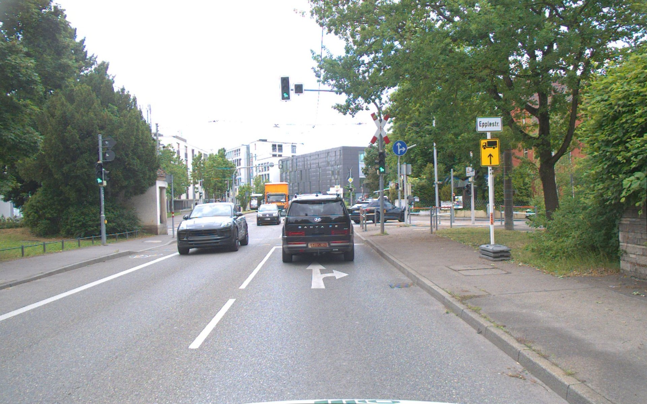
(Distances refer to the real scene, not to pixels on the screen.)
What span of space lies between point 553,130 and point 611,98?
996 cm

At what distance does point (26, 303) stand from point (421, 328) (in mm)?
6988

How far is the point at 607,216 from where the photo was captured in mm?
9747

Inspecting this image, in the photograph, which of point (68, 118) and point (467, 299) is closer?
point (467, 299)

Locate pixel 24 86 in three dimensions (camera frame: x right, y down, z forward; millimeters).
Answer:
(-7982, -2813, 14273)

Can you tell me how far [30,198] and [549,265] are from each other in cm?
2490

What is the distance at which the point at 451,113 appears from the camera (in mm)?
16545

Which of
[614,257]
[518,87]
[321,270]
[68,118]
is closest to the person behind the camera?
[614,257]

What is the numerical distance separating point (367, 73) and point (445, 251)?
7.09m

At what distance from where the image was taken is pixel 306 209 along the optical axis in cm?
1512

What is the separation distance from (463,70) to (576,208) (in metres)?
6.31

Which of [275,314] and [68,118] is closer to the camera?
[275,314]

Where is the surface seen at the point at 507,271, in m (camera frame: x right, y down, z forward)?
(3.34, 1.30, 10.17)

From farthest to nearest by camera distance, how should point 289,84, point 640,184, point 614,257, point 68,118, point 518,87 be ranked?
point 68,118 → point 289,84 → point 518,87 → point 614,257 → point 640,184

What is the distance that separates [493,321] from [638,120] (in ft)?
11.1

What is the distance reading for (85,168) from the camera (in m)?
24.5

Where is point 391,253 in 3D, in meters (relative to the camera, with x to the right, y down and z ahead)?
(1.68, 1.38, 14.48)

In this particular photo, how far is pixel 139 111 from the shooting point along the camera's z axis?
29.0m

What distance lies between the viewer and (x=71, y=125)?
78.6ft

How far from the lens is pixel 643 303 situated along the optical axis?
6938 mm

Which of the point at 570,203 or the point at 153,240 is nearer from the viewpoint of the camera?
the point at 570,203

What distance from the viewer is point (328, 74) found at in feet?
58.1

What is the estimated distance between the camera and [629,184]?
7276 mm
